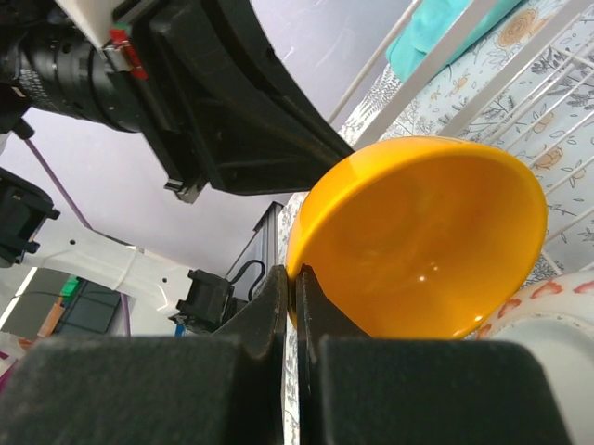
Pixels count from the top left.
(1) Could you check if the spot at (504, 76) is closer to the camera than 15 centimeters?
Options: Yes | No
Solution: No
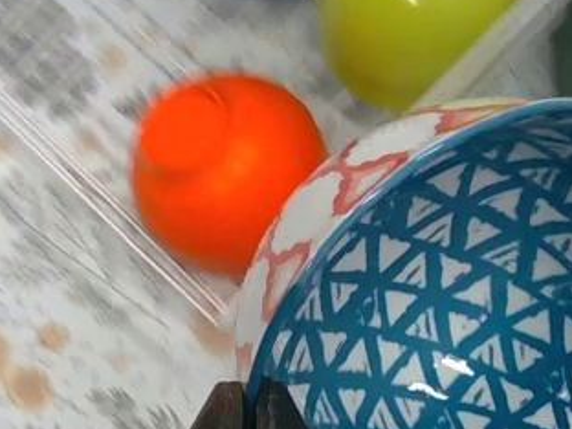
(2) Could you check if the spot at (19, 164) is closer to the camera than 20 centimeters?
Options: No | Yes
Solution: No
